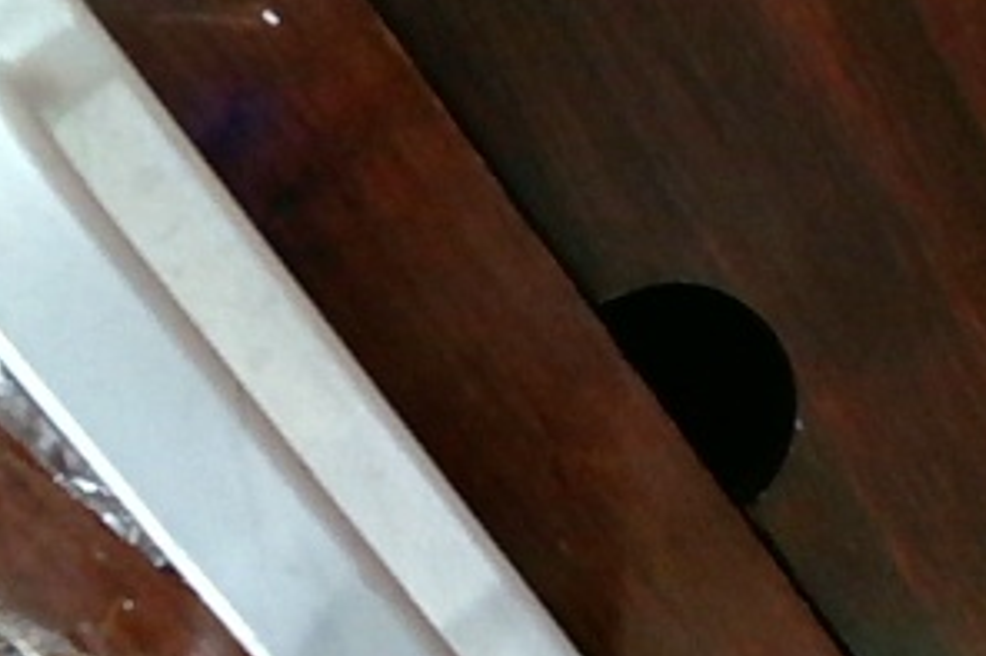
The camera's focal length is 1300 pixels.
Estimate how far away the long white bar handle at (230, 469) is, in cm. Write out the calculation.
True span ≈ 2.7 cm
Edges: (150, 536), (359, 365)
Apparent span = √((359 - 150)² + (536 - 365)²) = 270 px
Depth = focal length · true span / apparent span = 1300 · 2.7 / 270 = 13.0 cm
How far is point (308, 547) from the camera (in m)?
0.129
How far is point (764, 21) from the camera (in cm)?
19.1
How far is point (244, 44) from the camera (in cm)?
15.3
